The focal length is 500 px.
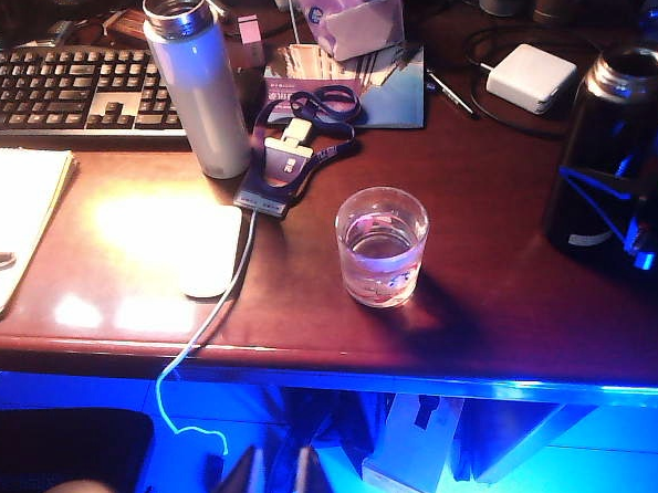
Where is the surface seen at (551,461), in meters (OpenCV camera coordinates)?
(0.537, 0.520, 1.211)

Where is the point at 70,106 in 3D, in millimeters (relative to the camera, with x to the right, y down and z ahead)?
(-320, -173, 627)

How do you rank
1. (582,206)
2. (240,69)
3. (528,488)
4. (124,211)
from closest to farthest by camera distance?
(582,206)
(124,211)
(240,69)
(528,488)

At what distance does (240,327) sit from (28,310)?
21.7 cm

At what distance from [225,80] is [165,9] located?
7.8 cm

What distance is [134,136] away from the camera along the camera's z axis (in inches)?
23.94

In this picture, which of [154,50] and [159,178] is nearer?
[154,50]

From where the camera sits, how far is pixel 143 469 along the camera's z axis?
2.203ft

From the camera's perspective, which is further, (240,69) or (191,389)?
(191,389)

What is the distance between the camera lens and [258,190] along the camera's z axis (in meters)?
0.56

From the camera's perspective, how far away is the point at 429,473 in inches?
39.23

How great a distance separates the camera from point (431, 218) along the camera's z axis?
537 millimetres

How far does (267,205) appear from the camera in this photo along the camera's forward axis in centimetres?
55.1

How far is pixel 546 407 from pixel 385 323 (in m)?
0.37

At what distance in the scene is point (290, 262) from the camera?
0.52 m

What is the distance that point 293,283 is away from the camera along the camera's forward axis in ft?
1.65

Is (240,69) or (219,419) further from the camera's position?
(219,419)

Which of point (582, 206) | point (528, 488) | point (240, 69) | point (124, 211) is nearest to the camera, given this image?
point (582, 206)

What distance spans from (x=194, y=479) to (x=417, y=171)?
1.01m

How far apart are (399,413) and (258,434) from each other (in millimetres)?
410

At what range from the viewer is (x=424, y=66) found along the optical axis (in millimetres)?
663

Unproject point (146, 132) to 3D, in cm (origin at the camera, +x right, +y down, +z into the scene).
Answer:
(-21.9, -13.7, 60.6)

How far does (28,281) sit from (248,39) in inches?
15.61
